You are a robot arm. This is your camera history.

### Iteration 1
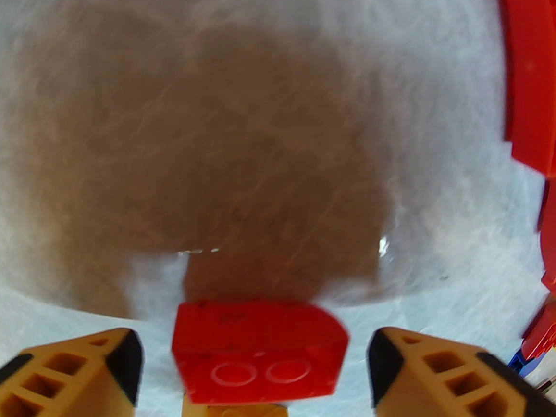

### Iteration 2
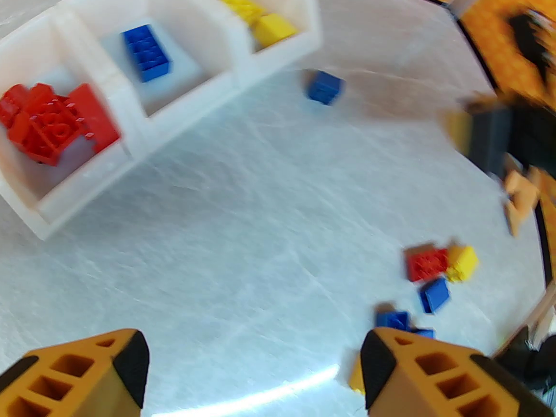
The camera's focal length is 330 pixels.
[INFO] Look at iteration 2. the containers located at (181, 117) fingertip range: 8 in
